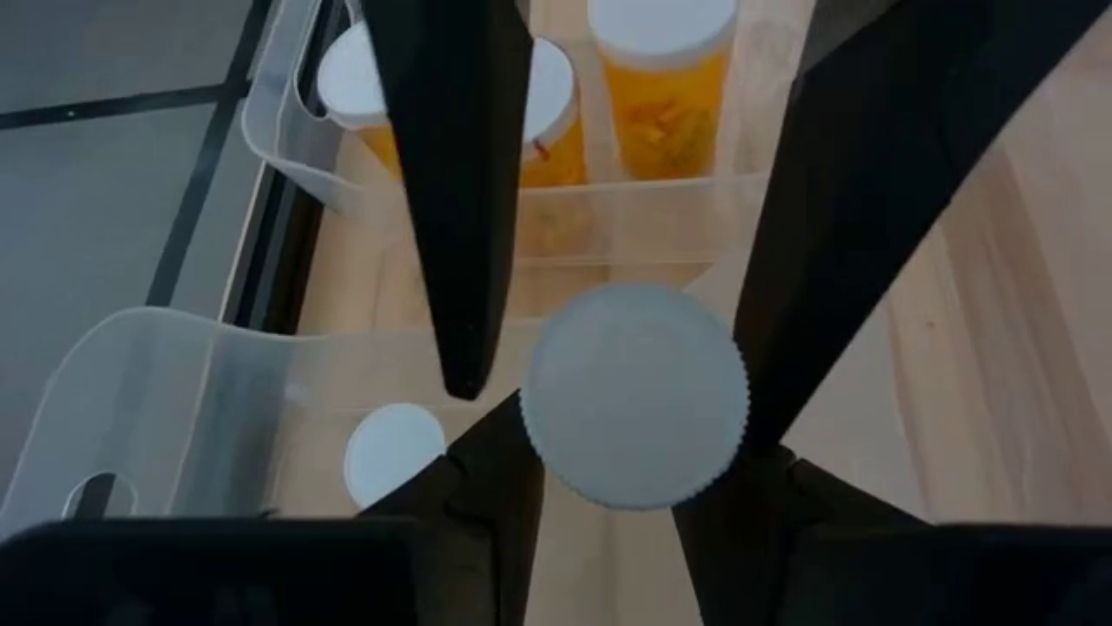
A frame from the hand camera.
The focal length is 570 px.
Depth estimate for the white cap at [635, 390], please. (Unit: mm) 65 millimeters
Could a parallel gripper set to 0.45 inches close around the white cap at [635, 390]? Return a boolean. False
